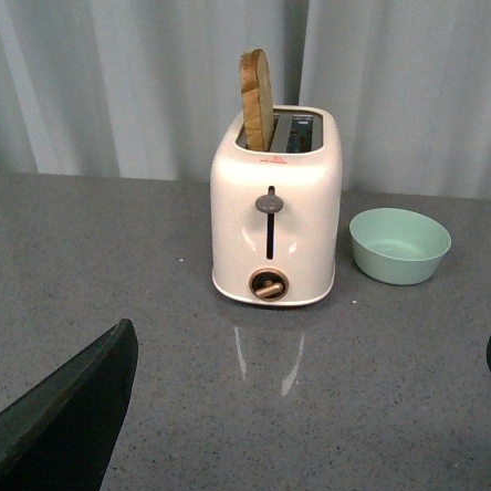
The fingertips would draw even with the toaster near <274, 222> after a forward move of 10.9 inches.
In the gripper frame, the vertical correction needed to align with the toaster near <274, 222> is 4.4 inches down.
